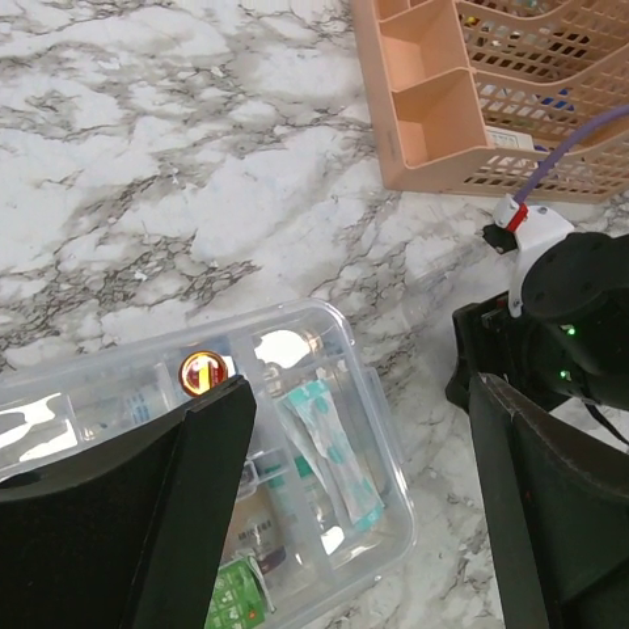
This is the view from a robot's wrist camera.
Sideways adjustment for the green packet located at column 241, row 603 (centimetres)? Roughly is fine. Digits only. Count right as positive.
-6
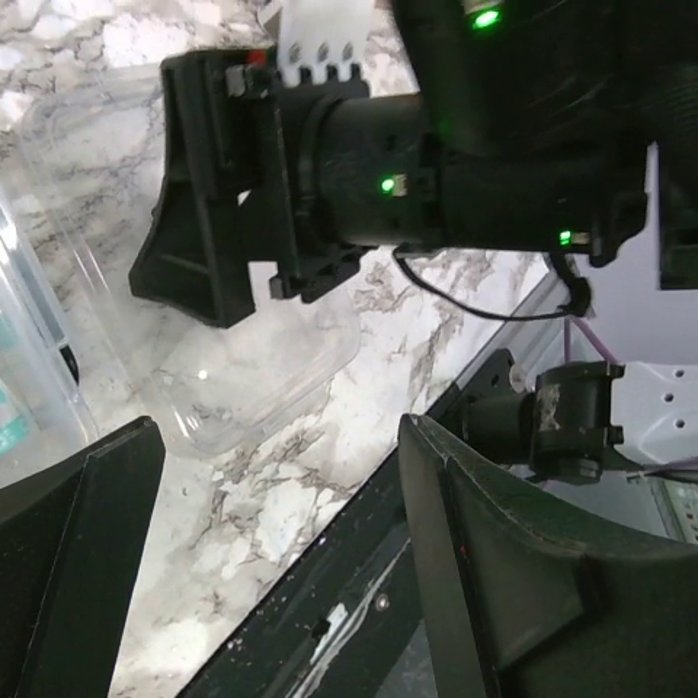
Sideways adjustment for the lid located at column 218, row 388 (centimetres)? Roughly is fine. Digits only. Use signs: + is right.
-5
